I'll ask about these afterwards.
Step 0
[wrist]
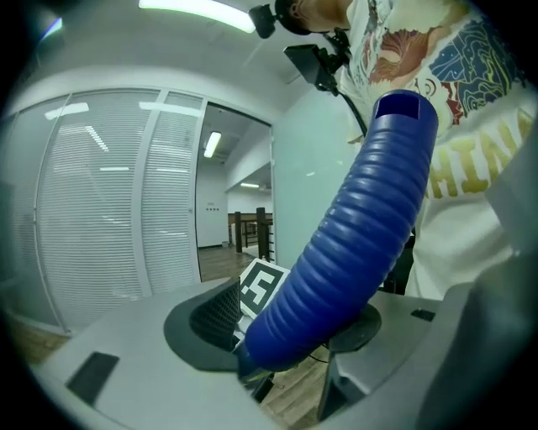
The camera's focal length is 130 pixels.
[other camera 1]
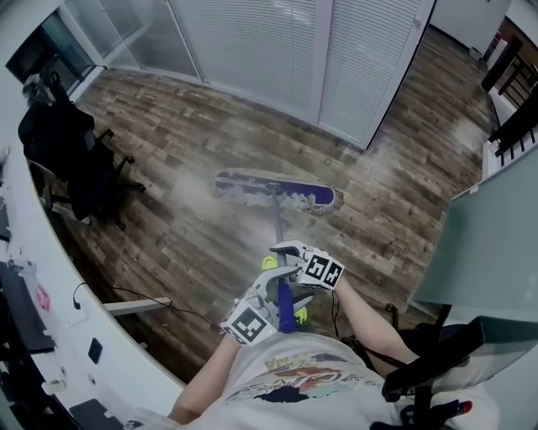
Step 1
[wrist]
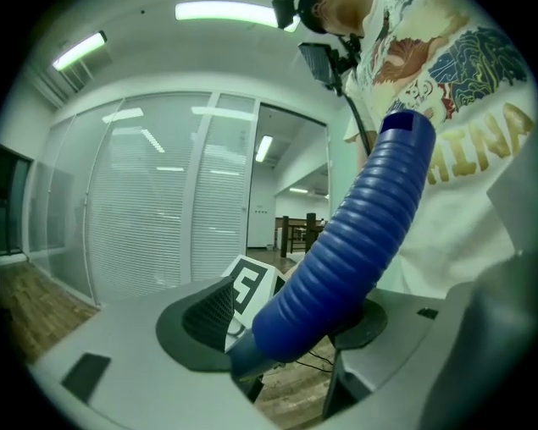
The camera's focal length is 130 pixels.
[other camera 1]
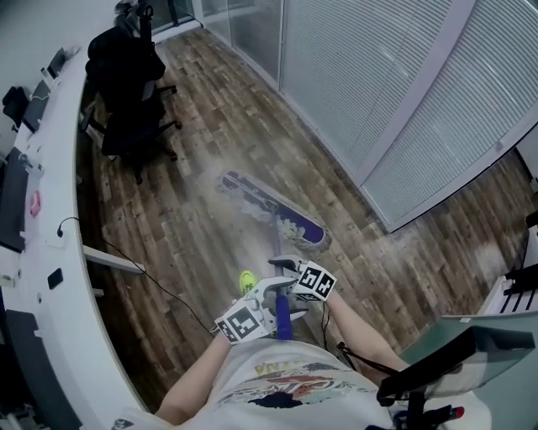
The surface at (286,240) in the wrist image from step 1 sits 393 cm from the camera.
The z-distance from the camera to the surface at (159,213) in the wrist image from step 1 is 88 cm.
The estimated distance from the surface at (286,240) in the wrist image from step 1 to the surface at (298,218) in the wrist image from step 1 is 164 cm.
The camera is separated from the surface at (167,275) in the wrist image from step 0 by 84 cm.
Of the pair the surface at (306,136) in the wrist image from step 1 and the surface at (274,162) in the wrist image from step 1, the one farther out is the surface at (274,162) in the wrist image from step 1.
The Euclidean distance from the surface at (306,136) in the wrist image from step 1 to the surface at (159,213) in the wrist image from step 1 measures 338 cm.
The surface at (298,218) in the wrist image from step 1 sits 527 cm from the camera.
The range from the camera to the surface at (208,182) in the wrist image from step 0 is 467 cm.
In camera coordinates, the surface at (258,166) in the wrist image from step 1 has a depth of 525 cm.
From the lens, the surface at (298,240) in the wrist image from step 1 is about 455 cm away.
